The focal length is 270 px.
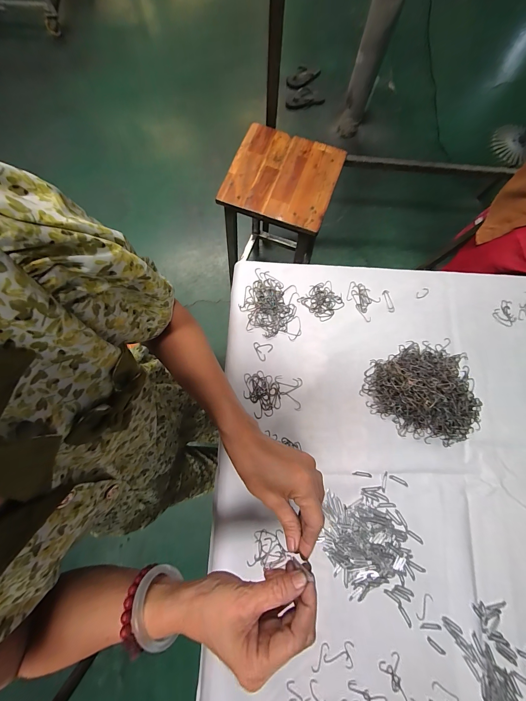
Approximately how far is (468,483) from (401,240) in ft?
4.824

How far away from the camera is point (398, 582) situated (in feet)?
1.419

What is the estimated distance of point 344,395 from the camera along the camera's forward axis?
1.619ft

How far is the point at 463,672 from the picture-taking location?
40.6cm

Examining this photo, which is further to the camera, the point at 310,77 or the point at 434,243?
the point at 310,77

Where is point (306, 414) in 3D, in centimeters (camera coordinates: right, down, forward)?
(7.8, 11.4, 48.3)

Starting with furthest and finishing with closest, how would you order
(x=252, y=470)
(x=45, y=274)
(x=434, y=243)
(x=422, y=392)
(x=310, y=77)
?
(x=310, y=77), (x=434, y=243), (x=422, y=392), (x=252, y=470), (x=45, y=274)

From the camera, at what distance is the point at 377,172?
154.9 cm

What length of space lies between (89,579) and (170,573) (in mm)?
92

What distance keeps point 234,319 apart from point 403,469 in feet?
1.324

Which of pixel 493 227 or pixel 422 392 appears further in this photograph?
pixel 493 227

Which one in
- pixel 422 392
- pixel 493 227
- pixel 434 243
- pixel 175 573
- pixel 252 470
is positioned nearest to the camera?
pixel 252 470

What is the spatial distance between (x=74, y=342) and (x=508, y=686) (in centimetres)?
74.5

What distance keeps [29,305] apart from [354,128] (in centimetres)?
208.7

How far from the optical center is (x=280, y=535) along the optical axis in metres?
0.444

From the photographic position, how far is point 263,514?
448 millimetres

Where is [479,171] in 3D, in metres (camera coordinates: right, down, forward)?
(0.979, -0.810, 1.221)

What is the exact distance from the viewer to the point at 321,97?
1755 millimetres

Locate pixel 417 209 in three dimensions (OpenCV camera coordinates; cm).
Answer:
(92.2, -83.6, 161.0)

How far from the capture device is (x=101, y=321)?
21.8 centimetres

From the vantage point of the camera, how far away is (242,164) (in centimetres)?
81.2

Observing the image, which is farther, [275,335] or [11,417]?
[275,335]

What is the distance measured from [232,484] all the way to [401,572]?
0.306 m
